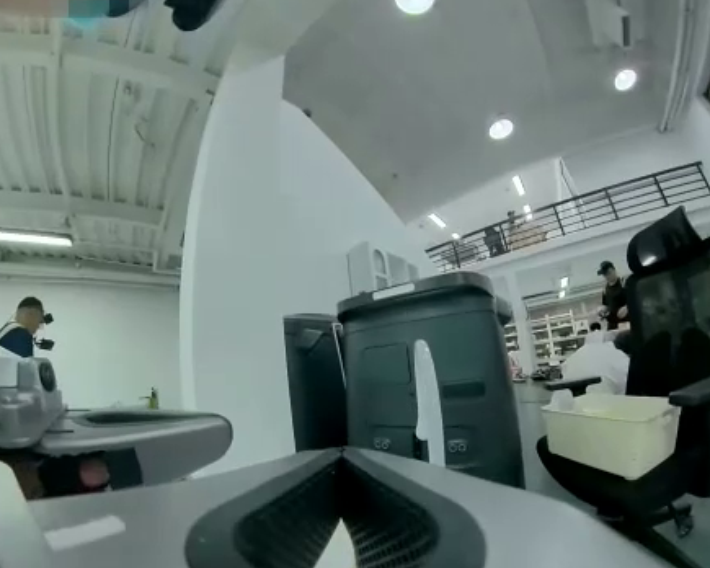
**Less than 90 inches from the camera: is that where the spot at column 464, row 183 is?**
No.

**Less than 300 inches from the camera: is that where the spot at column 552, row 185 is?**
Yes.

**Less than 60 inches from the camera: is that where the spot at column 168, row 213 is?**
No.

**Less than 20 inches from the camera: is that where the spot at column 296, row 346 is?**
No.

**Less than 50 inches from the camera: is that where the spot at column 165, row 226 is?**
No.

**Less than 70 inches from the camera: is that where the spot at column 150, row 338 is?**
No.

